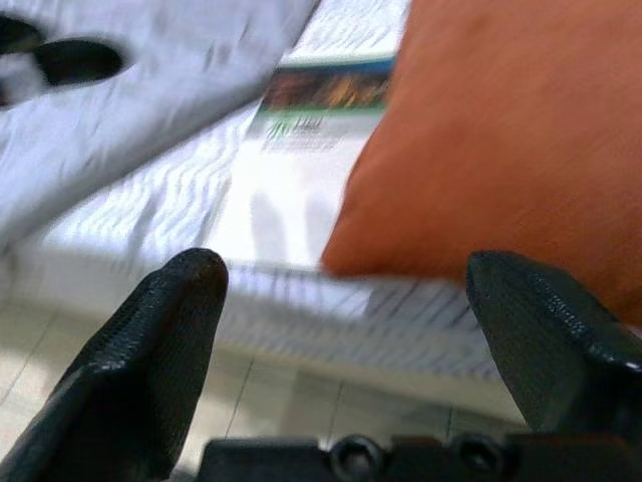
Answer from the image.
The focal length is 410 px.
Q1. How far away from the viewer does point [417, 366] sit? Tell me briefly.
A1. That's 15.0 inches.

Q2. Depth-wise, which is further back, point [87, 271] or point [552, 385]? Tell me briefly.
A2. Point [87, 271].

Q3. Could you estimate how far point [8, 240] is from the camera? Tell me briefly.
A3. About 17.9 inches.

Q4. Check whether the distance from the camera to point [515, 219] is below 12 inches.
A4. Yes.

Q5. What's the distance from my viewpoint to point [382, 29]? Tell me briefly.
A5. Approximately 18.1 inches.

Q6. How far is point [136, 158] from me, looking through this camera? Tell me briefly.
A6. 17.6 inches, roughly.

